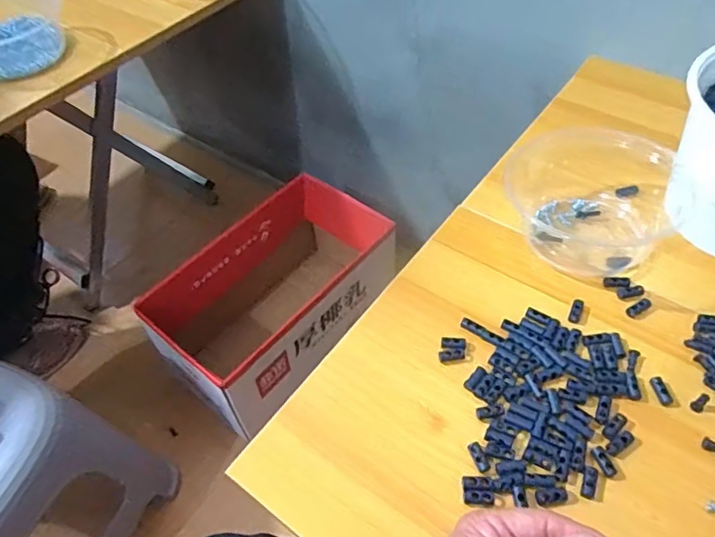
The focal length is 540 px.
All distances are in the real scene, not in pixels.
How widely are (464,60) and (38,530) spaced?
760mm

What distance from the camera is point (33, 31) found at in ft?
2.144

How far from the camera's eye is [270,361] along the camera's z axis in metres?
0.757

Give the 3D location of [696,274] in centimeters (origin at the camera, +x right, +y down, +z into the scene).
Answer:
(25.9, 0.4, 41.7)

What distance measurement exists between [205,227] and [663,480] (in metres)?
0.986

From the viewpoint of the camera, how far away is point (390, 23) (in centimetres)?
76.9

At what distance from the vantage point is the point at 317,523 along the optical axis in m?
0.343

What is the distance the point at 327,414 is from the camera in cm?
36.6

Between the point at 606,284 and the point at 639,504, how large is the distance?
16.0 centimetres

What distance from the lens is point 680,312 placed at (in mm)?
397

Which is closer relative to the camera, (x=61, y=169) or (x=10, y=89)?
(x=10, y=89)

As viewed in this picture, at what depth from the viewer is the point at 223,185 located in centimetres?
146.4

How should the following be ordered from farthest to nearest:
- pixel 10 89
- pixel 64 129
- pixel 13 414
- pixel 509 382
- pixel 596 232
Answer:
pixel 64 129
pixel 10 89
pixel 13 414
pixel 596 232
pixel 509 382

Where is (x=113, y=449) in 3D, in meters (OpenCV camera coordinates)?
(-0.289, 0.214, 0.641)

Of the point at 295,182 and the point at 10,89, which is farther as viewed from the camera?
the point at 295,182

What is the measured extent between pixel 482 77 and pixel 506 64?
44 millimetres

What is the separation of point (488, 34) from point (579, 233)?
1.194 ft

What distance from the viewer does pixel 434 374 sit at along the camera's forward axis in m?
0.379

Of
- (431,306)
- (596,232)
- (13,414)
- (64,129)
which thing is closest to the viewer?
(431,306)

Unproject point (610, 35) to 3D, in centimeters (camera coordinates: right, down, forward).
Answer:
(28.9, -26.6, 62.4)

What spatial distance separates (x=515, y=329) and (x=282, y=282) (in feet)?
2.264

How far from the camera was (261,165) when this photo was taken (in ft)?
4.541
